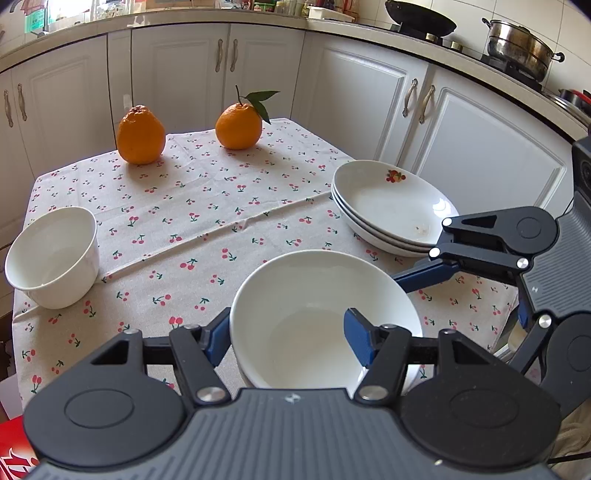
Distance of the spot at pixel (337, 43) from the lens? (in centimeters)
88.2 centimeters.
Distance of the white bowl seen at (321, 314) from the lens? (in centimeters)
18.2 centimeters.
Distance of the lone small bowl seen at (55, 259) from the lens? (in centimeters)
21.4 centimeters.
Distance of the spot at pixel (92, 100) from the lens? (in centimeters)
66.9 centimeters.
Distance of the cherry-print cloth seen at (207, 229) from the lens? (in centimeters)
29.9 centimeters.
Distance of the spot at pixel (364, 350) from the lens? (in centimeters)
10.8 centimeters.
